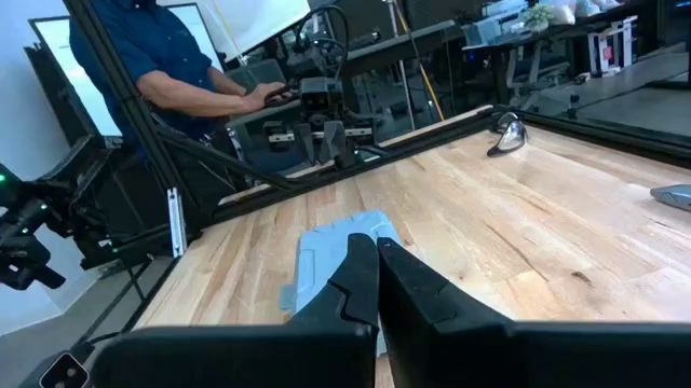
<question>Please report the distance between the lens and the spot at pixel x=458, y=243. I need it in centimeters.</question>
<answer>41.7 cm</answer>
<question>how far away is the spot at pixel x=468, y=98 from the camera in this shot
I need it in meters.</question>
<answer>2.922 m</answer>
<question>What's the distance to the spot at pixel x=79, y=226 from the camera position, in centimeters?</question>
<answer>74.1 cm</answer>
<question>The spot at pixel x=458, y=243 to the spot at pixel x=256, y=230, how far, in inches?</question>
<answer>15.2 in</answer>
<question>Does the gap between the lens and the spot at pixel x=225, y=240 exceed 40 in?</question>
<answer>No</answer>
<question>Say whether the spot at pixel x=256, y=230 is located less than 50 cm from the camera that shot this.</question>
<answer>No</answer>
